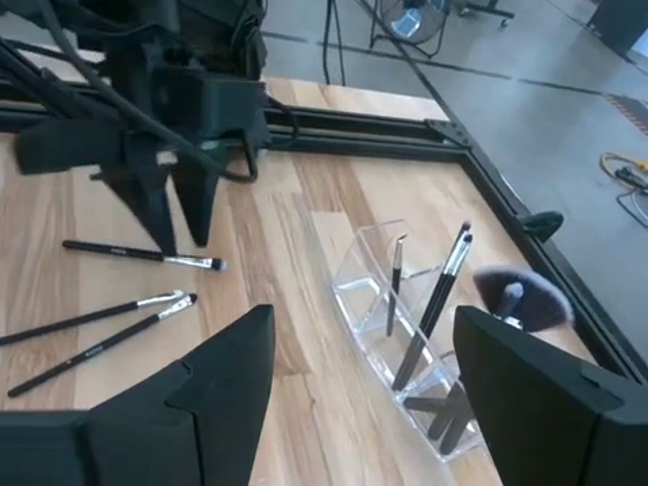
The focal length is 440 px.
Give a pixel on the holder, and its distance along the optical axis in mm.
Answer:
[393, 354], 387 mm

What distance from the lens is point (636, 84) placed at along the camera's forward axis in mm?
4096

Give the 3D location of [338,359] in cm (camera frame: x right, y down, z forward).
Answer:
(1.2, 9.9, 37.0)

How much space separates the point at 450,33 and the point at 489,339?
4045 millimetres

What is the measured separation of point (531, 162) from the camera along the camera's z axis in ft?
8.478

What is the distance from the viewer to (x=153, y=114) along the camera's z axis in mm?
290

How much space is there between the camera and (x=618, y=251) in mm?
2233

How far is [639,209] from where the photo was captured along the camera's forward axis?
2.577 m

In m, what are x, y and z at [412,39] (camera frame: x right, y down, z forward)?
(0.624, -1.431, 3.077)

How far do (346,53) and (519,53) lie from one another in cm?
183.8

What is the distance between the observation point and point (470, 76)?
10.400 feet

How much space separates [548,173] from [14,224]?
107.49 inches

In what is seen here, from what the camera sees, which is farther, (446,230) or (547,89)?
(547,89)

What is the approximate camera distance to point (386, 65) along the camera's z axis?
9.405 feet

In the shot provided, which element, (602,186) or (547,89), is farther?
(547,89)

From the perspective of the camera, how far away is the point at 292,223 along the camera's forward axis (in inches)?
18.21

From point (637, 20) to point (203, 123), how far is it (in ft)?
18.423

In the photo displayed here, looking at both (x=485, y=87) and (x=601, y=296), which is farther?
(x=485, y=87)
